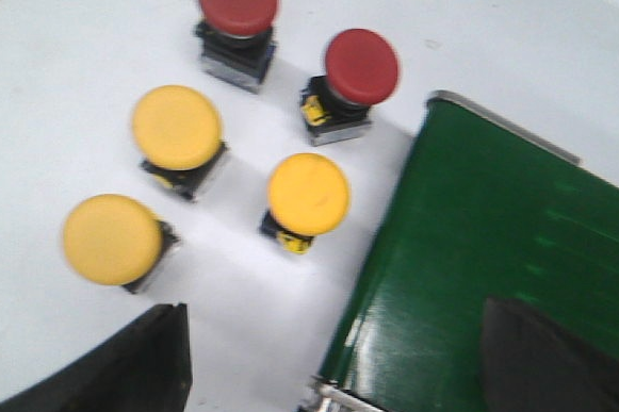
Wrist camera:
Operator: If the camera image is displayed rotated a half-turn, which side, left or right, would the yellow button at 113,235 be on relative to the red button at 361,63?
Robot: right
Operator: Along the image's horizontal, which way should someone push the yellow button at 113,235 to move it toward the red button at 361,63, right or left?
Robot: right
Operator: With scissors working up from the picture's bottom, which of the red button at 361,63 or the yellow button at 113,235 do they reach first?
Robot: the yellow button
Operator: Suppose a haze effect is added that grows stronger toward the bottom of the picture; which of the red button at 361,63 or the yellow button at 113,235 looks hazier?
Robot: the yellow button
